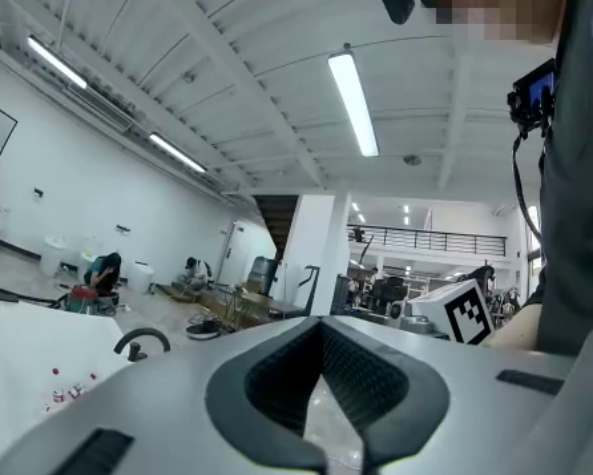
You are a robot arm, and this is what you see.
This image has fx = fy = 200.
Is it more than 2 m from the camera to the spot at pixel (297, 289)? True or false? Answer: true
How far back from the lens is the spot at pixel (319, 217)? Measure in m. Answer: The depth of the spot at pixel (319, 217) is 4.072 m.
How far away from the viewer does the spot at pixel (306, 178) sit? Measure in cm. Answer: From where the picture was taken, the spot at pixel (306, 178) is about 365.1 cm away.
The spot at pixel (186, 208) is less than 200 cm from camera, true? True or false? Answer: false
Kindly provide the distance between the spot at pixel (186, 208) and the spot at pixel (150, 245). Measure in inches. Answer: Straight-line distance, the spot at pixel (186, 208) to the spot at pixel (150, 245): 48.5 in.
